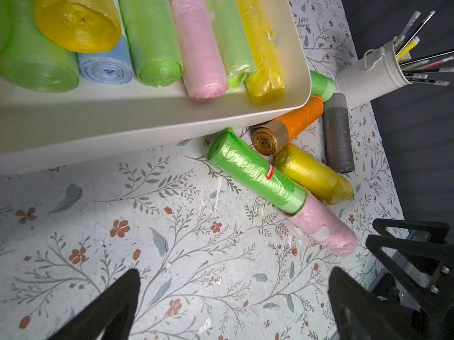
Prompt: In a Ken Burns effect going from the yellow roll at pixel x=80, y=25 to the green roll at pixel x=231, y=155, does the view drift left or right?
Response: right

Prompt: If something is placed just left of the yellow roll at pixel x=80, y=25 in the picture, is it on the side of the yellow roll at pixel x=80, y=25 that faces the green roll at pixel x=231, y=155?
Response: no

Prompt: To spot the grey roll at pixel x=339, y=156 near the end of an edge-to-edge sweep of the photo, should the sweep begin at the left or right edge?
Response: left

